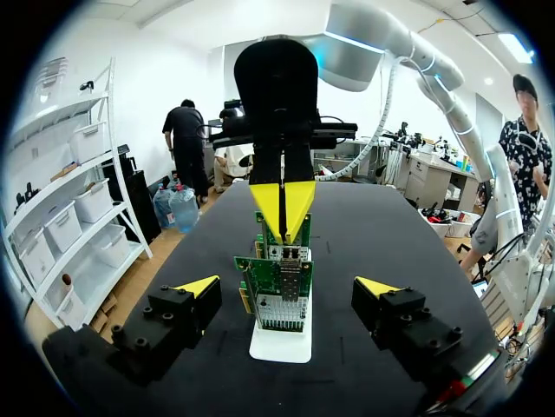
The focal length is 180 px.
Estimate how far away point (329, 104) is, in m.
2.519
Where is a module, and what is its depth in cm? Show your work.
Pixel: (274, 290)
Opposite edges: (239, 270), (312, 273)
Apparent size = √((312 - 239)² + (273 - 270)²) = 73 px
True size ≈ 6.1 cm
Depth = focal length × true size / apparent size = 180 × 6.1 / 73 = 15.0 cm
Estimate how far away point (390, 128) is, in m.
2.470
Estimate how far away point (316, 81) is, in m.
0.122
